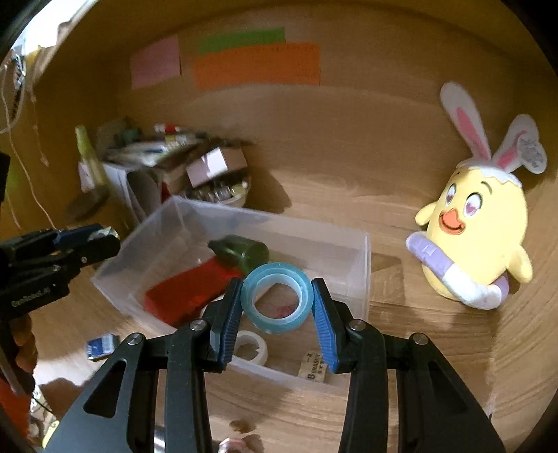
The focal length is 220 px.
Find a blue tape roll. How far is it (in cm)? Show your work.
Pixel: (270, 274)
Endpoints: (246, 277), (306, 317)
Apparent span = √((306 - 246)² + (317 - 277)²) = 72 px
Actual span ≈ 3.9 cm
Depth = focal length · actual span / apparent span = 220 · 3.9 / 72 = 11.9 cm
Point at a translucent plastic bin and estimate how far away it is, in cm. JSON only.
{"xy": [169, 243], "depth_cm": 27.6}
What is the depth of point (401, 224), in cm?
32.3
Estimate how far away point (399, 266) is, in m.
0.27
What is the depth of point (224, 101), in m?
0.30
